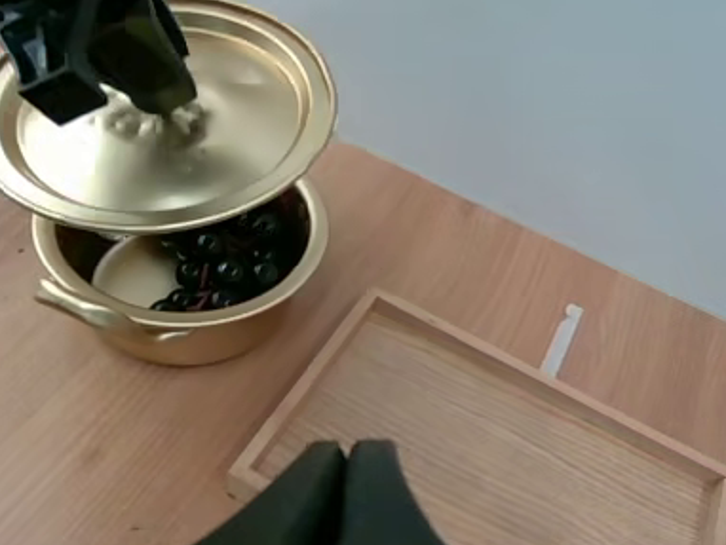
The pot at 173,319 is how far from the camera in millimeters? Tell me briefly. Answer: 391 mm from the camera.
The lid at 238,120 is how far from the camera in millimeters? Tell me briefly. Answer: 386 mm from the camera.
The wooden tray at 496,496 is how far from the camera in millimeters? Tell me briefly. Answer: 418 mm from the camera.
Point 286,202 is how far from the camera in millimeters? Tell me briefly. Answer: 478 mm from the camera.
